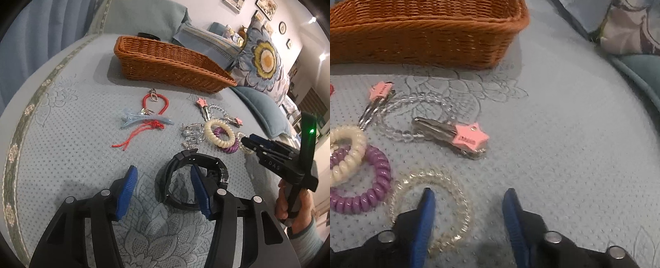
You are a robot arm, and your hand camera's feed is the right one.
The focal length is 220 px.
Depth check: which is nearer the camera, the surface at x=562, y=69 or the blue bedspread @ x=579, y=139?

blue bedspread @ x=579, y=139

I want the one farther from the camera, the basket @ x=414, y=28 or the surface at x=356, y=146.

basket @ x=414, y=28

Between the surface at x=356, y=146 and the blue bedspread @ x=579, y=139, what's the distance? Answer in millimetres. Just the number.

170

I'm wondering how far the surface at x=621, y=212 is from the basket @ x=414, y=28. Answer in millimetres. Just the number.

218

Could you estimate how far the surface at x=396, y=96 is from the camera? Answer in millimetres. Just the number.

185

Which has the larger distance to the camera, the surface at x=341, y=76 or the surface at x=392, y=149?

surface at x=341, y=76

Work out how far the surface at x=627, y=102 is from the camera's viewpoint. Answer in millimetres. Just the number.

250

